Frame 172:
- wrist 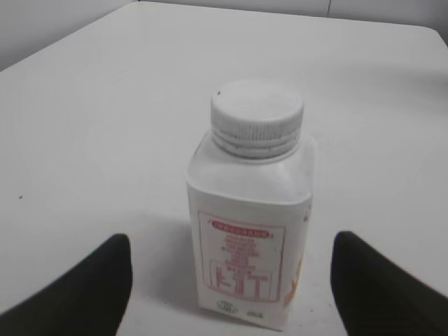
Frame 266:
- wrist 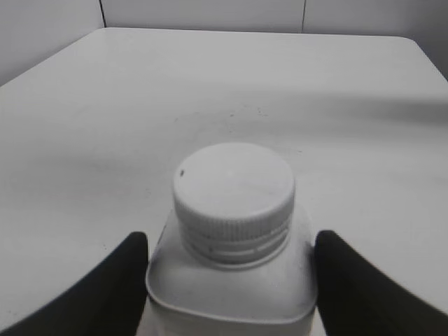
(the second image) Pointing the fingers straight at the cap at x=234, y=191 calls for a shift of 0 mm to the right and 33 mm up.
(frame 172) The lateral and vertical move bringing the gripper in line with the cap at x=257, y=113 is 10 mm to the right and 45 mm up.
